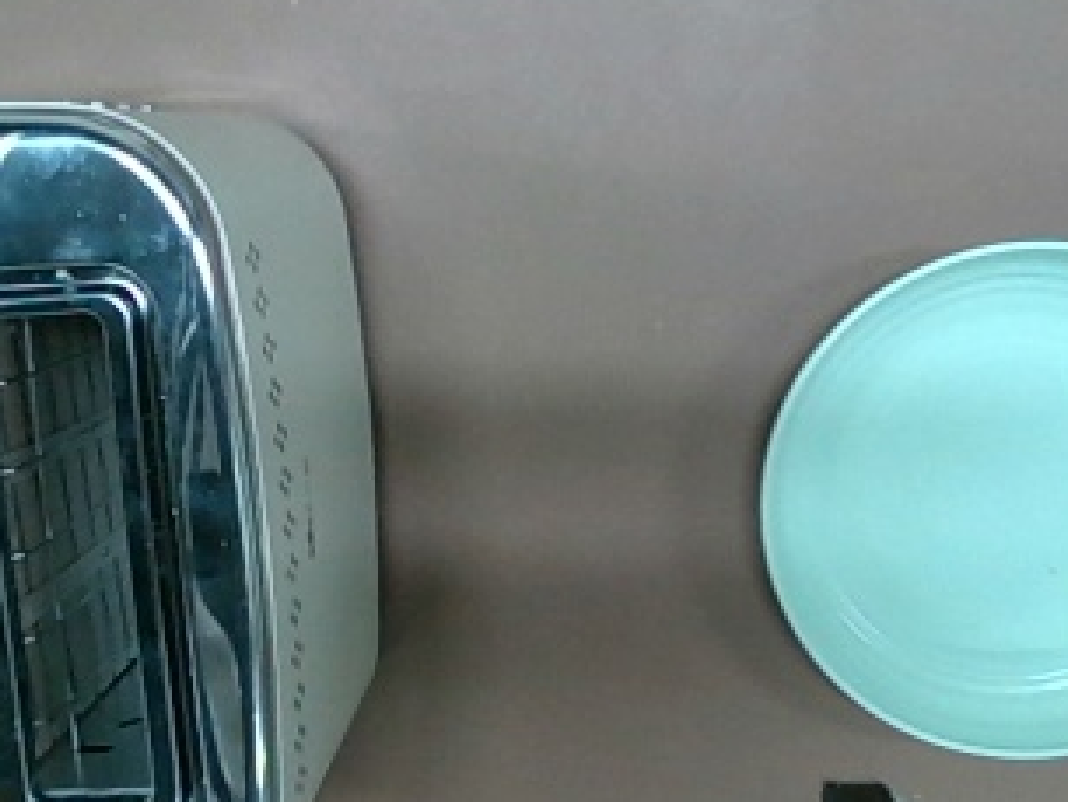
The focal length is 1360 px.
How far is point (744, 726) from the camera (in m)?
0.543
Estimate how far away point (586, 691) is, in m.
0.546
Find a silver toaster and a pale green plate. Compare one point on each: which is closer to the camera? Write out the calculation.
Silver toaster: at (274, 492), depth ≈ 37.9 cm
Pale green plate: at (1038, 492), depth ≈ 51.6 cm
Depths: 37.9 < 51.6
Answer: silver toaster
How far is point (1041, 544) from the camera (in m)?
0.518
